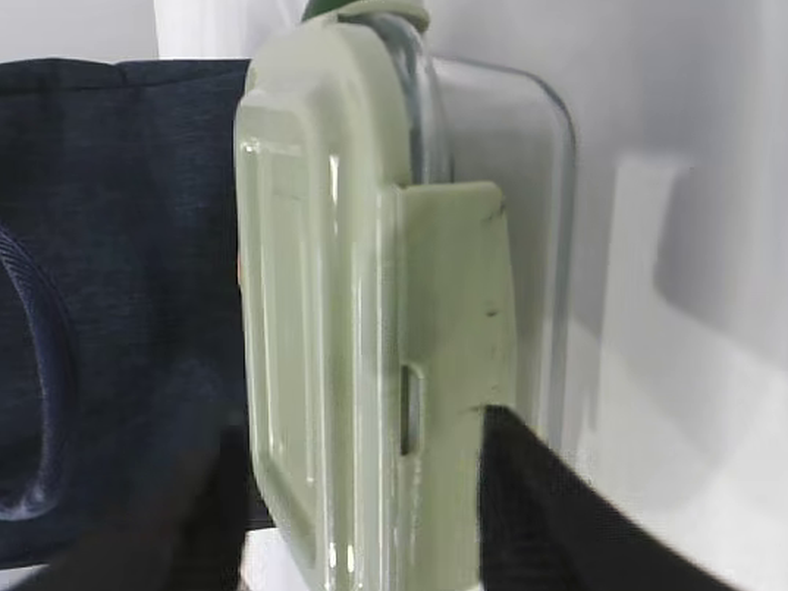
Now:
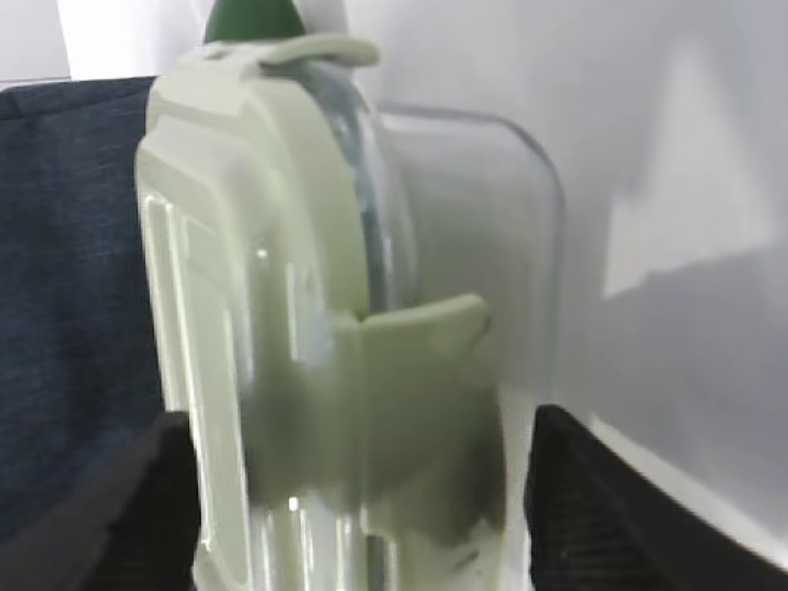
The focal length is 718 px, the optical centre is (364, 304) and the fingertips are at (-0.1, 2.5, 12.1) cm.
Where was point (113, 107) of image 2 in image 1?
[205, 84]
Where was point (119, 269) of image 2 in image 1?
[202, 221]
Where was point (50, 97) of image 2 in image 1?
[153, 72]
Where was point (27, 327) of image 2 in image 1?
[121, 263]
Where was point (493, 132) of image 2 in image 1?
[520, 82]
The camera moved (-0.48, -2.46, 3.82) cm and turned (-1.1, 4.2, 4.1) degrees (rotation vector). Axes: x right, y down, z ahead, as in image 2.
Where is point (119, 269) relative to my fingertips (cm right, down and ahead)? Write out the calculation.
In image 1: (202, 221)
Lens distortion: small
Without the rotation = (202, 221) rotated by (1.1, -4.2, -4.1) degrees = (139, 219)
Shift in y = 219 - 269 = -50 px
Pixels from centre = 219 - 304 = -85 px
Depth = (focal length * move down - pixels from centre * move ahead) / shift = (718 * (-2.46) - (-85) * 3.82) / (-50) = (-1766.28 - (-324.7)) / (-50) = -1441.58 / (-50) = 28.8 cm
Right of the camera = (x - centre x) * depth / focal length = (119 - 364) * 28.8 / 718 = -9.8 cm
Down from the camera = (y - centre y) * depth / focal length = (269 - 304) * 28.8 / 718 = -1.4 cm
From the fingertips = (right, down, depth) - fingertips = (-9.8, -1.4, 28.8) - (-0.1, 2.5, 12.1) = (-9.7, -3.9, 16.7) cm
Would the fingertips close on that exact spot? no
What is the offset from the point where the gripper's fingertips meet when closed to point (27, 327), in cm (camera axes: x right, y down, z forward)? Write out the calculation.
In image 1: (121, 263)
Lens distortion: small
Without the rotation = (121, 263) rotated by (1.1, -4.2, -4.1) degrees = (58, 268)
Shift in y = 268 - 327 = -59 px
Pixels from centre = 268 - 304 = -36 px
Depth = (focal length * move down - pixels from centre * move ahead) / shift = (718 * (-2.46) - (-36) * 3.82) / (-59) = (-1766.28 - (-137.52)) / (-59) = -1628.76 / (-59) = 27.6 cm
Right of the camera ≈ -12.8 cm
Down from the camera ≈ 0.9 cm
From the fingertips = (right, down, depth) - fingertips = (-12.8, 0.9, 27.6) - (-0.1, 2.5, 12.1) = (-12.7, -1.6, 15.5) cm
Would the fingertips close on that exact spot? no
